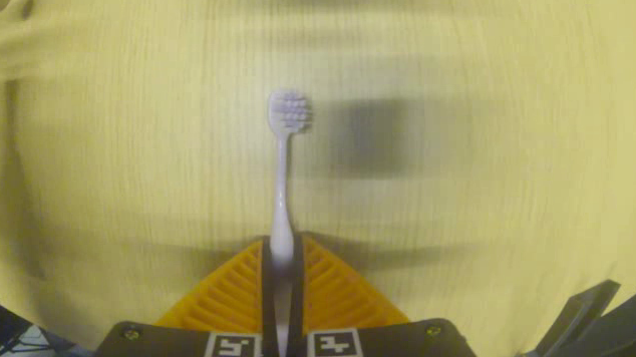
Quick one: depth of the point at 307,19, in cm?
Looks like 14.3 centimetres.

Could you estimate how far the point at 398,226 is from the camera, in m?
Around 0.157 metres.

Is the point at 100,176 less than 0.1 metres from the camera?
no

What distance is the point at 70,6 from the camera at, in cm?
The camera is 13.8 centimetres from the point at 70,6.

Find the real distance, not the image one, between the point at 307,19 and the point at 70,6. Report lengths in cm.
Around 15.5 centimetres.

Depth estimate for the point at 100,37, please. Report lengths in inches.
Maybe 5.6 inches.

